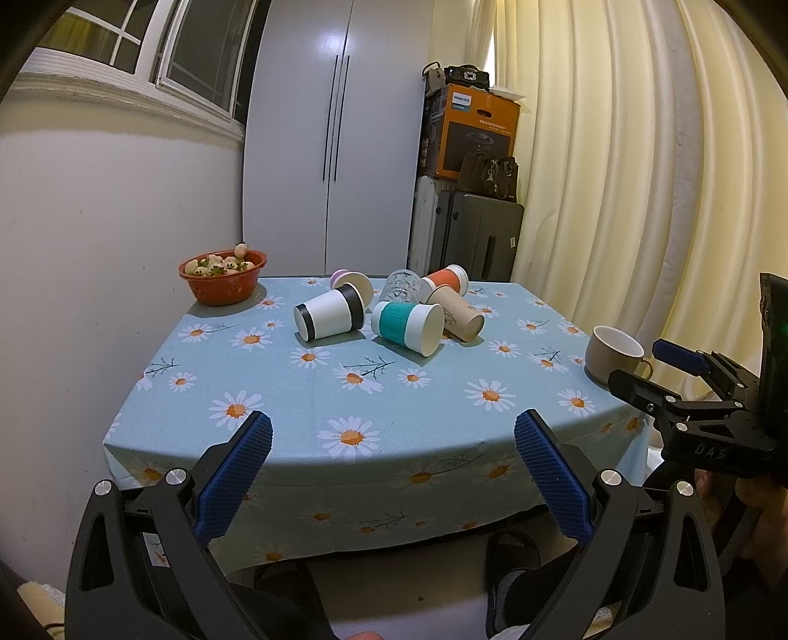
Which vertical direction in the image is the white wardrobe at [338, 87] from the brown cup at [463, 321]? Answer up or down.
up
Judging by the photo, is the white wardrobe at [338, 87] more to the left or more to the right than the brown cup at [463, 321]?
left
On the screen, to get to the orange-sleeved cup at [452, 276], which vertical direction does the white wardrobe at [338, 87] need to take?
down
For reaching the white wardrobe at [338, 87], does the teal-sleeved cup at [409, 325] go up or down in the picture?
up
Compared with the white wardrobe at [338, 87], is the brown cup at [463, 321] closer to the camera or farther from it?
closer
